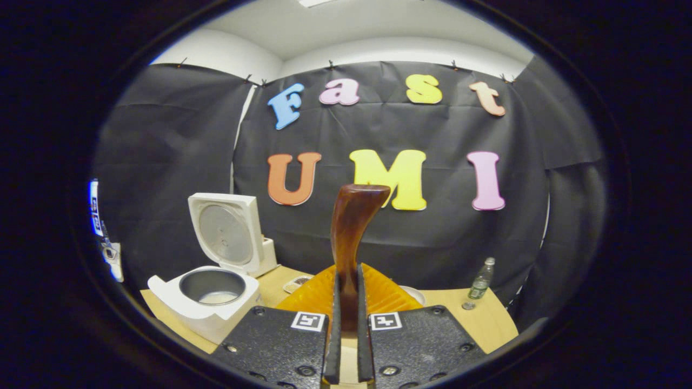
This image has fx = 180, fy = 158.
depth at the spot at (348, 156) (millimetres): 796
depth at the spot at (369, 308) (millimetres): 76
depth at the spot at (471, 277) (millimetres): 593
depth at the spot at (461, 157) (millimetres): 647
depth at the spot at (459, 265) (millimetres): 617
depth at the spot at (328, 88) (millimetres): 818
